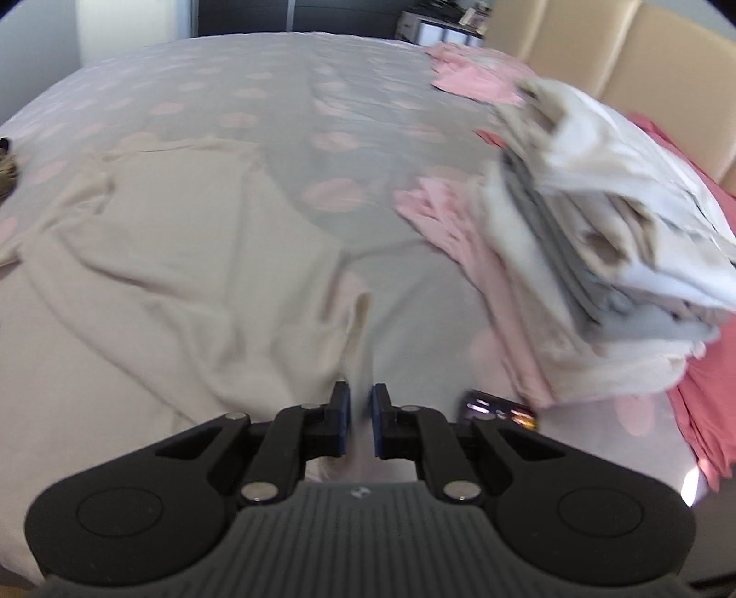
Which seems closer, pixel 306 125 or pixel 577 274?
pixel 577 274

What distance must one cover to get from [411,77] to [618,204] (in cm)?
88.5

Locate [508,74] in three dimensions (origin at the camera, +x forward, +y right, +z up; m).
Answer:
(0.848, 0.464, 0.757)

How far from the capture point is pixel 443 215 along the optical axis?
38.3 cm

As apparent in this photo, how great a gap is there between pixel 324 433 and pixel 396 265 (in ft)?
0.87

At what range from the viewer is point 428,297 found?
0.32 m

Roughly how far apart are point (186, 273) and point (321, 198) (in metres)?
0.18

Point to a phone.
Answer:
(502, 410)

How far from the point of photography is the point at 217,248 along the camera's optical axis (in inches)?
12.35

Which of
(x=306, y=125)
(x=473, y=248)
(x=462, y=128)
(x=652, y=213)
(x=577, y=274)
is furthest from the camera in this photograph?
(x=462, y=128)

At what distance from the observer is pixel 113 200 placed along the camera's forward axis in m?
0.33

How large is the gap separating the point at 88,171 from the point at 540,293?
59.6 cm

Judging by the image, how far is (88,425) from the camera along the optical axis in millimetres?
191

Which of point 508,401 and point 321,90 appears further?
point 321,90

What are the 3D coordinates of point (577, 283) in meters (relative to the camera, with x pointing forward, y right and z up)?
(0.213, 0.152, 0.019)

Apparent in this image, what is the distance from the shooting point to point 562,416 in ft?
0.87

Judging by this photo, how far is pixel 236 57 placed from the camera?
787 millimetres

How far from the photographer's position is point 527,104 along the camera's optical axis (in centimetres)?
25.3
